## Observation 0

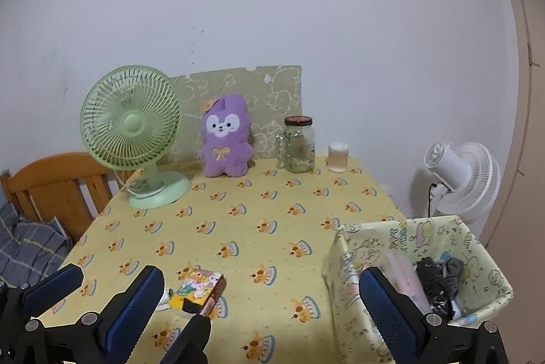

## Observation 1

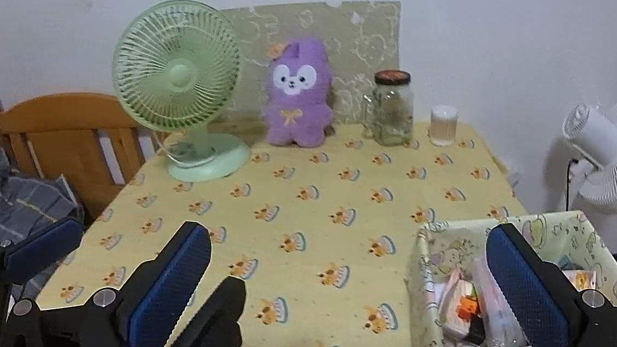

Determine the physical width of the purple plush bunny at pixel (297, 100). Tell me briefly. Roughly 127 mm.
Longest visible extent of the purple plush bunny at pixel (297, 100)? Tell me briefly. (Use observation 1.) About 223 mm.
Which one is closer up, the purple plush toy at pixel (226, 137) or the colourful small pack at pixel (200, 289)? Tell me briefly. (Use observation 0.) The colourful small pack is nearer.
